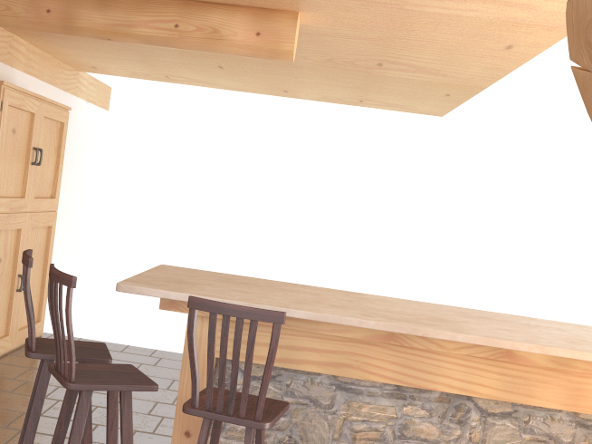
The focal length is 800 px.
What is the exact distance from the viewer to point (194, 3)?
556cm

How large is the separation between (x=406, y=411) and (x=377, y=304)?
702 millimetres

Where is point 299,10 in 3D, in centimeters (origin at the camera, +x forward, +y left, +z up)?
(550, -2, 143)

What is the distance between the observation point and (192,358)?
3255 millimetres

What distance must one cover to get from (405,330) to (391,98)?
5.73 m

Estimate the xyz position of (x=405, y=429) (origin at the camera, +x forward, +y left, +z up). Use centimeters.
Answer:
(395, -54, -101)

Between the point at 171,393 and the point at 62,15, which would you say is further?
the point at 171,393

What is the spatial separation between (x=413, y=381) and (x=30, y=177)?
467cm

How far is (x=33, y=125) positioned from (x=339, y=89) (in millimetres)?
3404

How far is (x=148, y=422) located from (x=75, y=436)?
2411mm

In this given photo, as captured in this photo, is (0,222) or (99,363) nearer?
(99,363)

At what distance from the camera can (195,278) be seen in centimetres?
443

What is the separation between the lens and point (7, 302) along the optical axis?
721 centimetres

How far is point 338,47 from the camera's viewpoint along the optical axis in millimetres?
6612

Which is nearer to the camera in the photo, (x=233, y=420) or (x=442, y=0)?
(x=233, y=420)

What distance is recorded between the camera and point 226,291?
4071 millimetres

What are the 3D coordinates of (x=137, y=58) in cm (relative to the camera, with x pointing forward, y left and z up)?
(854, 170, 175)

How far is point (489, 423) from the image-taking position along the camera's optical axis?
13.0ft

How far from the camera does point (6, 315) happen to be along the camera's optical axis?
23.7 ft

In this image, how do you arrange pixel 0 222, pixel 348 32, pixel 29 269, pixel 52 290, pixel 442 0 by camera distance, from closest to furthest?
pixel 52 290 → pixel 29 269 → pixel 442 0 → pixel 348 32 → pixel 0 222

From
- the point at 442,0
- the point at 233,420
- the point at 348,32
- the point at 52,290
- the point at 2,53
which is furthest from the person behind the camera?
the point at 2,53

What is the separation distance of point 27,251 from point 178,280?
31.3 inches

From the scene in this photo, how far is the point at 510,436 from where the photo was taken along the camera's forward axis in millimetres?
3939
